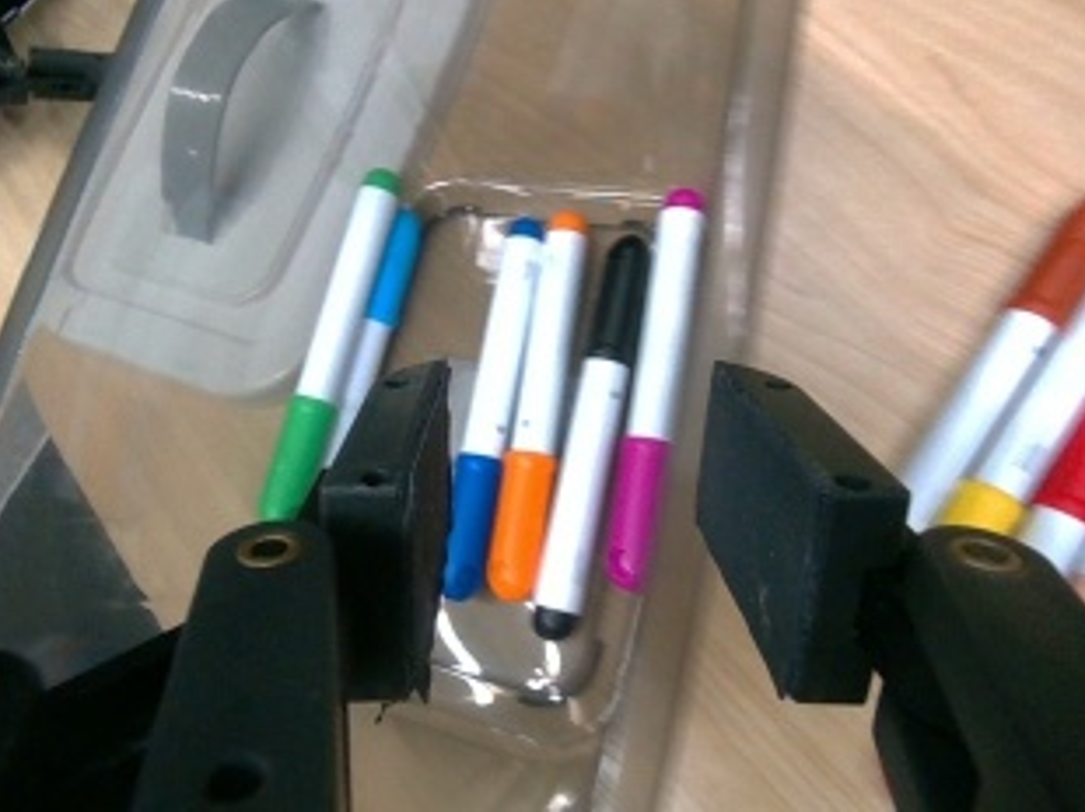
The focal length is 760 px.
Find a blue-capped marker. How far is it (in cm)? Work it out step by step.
Location: (505, 330)
Endpoints: (455, 600), (524, 217)
Size in pixels = √((524 − 455)² + (600 − 217)²) = 389 px
True size ≈ 13.6 cm
Distance from the camera = focal length × true size ÷ size in pixels = 760 × 13.6 ÷ 389 = 26.6 cm
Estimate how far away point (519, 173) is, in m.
0.30
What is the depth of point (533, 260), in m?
0.27
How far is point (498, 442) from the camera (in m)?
0.25
